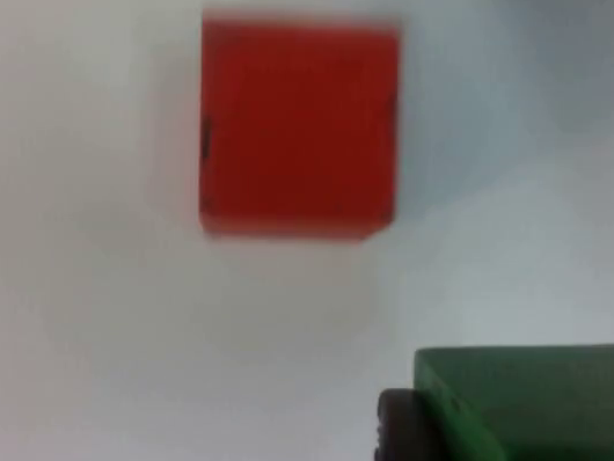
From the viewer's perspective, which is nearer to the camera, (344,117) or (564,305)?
(344,117)

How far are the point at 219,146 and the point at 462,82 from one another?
0.100 meters

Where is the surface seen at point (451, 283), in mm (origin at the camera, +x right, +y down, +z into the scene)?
(48, 17, 235)

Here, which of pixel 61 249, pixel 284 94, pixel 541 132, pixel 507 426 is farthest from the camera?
pixel 541 132

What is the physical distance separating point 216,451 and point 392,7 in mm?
155

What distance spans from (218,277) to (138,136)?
0.170ft

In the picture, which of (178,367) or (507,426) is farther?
(178,367)

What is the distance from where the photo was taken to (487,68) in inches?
9.52

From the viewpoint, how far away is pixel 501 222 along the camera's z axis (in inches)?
9.38

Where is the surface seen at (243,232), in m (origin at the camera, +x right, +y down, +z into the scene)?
(-0.020, 0.001, 0.228)

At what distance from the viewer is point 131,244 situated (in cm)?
22.4

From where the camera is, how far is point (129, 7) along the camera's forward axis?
23.0cm

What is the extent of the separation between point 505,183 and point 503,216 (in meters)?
0.011

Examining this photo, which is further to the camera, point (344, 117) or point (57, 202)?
point (57, 202)

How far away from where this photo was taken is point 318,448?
0.225 meters

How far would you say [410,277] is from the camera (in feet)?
0.766

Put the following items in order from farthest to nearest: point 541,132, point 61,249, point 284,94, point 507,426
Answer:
point 541,132
point 61,249
point 284,94
point 507,426

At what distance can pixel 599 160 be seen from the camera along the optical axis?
0.799 ft

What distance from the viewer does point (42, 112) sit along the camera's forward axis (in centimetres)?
22.5

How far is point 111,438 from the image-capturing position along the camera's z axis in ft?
0.717

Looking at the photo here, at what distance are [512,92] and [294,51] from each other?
9.3 centimetres

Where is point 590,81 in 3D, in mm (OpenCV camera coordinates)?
(96, -50, 245)

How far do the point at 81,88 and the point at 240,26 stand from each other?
0.069 meters
